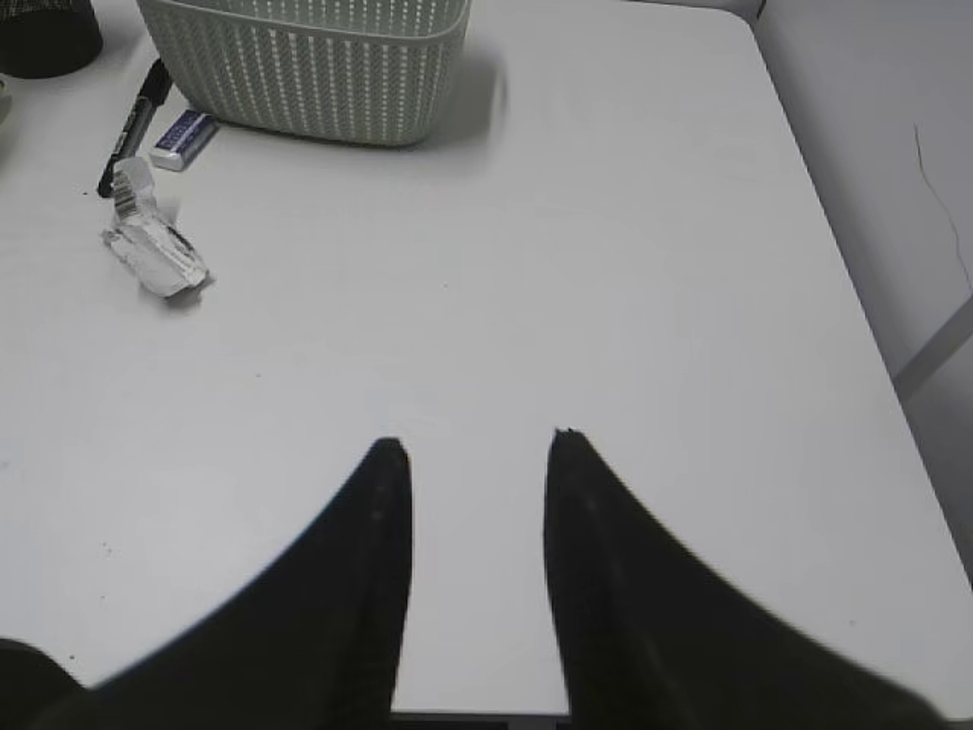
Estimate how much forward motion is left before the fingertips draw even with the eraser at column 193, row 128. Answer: That'd be 40.9 cm.
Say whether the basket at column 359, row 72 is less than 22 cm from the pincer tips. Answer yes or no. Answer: No.
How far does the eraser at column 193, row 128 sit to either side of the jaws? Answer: Maybe 18.1 cm left.
